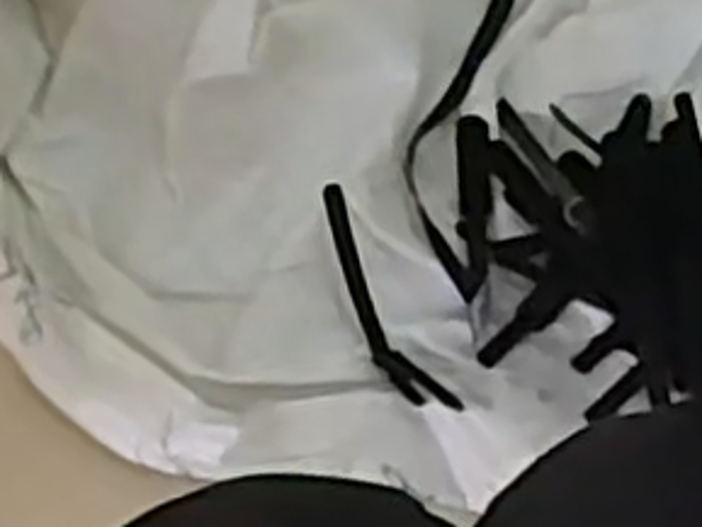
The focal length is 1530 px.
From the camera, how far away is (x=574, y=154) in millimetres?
828

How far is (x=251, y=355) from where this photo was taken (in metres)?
0.798

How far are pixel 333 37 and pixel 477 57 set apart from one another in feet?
0.283

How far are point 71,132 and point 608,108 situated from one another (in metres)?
0.304

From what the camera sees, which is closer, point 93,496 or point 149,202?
point 93,496

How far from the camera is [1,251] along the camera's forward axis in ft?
2.665

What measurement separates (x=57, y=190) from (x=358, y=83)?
7.00 inches

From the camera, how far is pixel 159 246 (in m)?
0.838

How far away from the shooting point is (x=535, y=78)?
33.82 inches

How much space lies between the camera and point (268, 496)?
0.380 metres

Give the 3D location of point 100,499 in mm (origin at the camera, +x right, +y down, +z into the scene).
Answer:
(-124, 117, 770)

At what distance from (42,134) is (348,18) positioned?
18.6 cm

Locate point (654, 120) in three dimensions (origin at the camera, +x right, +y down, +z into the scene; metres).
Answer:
(0.167, -0.079, 0.829)

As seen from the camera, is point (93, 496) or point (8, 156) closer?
point (93, 496)

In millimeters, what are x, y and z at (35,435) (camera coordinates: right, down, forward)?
(-162, 89, 799)

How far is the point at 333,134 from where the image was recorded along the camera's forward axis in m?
0.845

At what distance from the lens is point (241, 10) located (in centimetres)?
83.4

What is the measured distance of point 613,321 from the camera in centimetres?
77.5

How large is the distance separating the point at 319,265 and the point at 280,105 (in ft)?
0.318

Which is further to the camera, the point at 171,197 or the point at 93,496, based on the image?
the point at 171,197

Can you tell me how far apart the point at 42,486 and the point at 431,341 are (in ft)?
0.685
